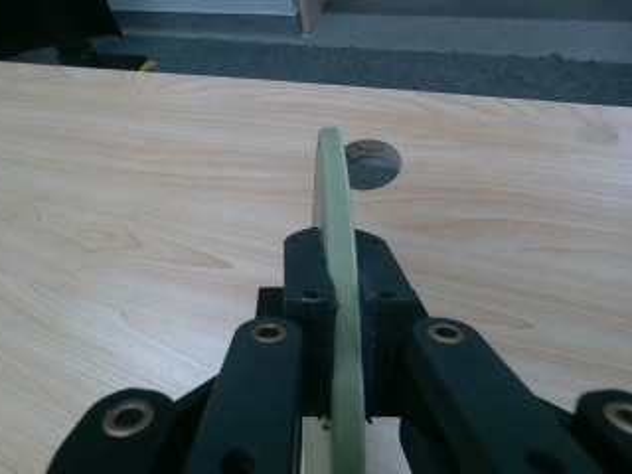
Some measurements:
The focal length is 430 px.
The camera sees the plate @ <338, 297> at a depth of 8.5cm.
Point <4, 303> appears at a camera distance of 28.2cm.
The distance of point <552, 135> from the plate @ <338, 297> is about 27.8cm.
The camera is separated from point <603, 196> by 26.7cm.
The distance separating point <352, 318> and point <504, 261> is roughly 19.8cm.
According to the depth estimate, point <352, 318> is 8.2cm from the camera.
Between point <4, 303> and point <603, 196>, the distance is 39.3cm.
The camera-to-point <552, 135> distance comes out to 30.0cm.
